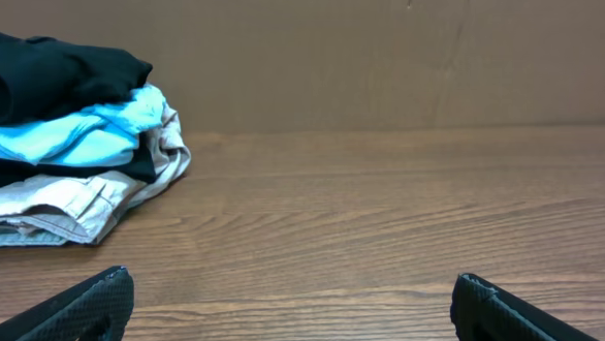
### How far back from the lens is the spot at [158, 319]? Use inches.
roughly 10.9 inches

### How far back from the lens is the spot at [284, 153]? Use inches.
roughly 21.7 inches

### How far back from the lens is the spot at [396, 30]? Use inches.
roughly 21.7 inches

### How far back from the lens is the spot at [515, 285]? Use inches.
roughly 12.8 inches

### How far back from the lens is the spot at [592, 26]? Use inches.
roughly 23.6 inches

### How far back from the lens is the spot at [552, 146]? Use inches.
roughly 24.1 inches

